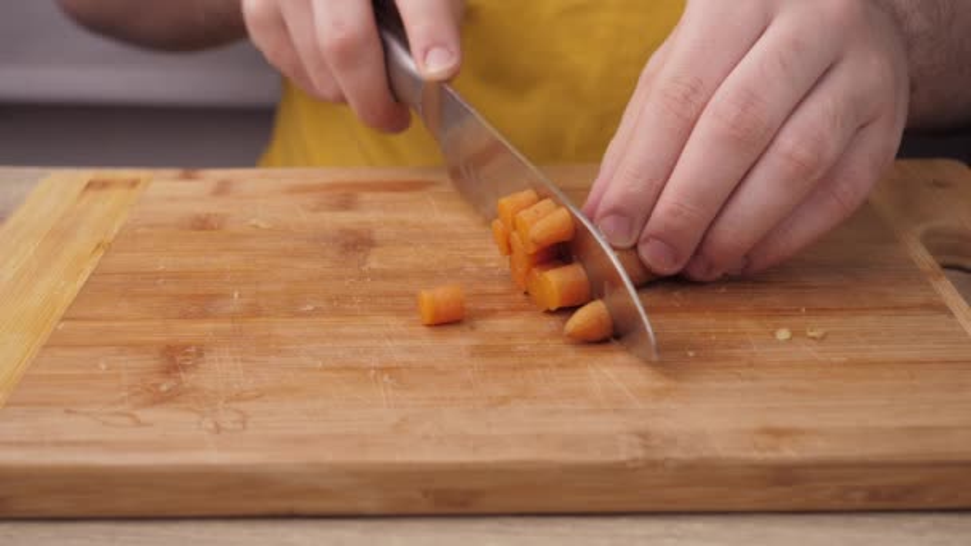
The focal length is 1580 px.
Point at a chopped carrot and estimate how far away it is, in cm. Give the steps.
Location: (562, 288)
Edge pixels: (534, 299), (586, 278)
Apparent size = sqrt((586 - 534)^2 + (299 - 278)^2) = 56 px
Physical size: about 1.9 cm
Distance = focal length * physical size / apparent size = 1580 * 1.9 / 56 = 53.6 cm
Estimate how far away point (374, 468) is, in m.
0.46
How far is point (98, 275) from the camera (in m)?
0.56
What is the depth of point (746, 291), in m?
0.55
